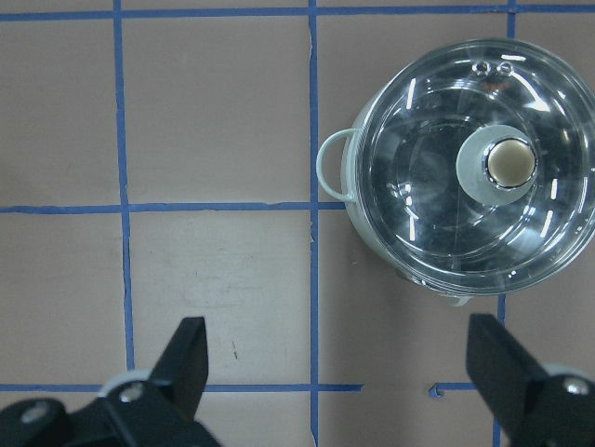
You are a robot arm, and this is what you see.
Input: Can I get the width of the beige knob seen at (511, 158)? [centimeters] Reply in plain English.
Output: Width-wise, the beige knob seen at (511, 158) comes in at 3.7 cm.
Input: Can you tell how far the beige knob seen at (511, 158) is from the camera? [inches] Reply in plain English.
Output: Relative to the camera, the beige knob seen at (511, 158) sits at a depth of 13.4 in.
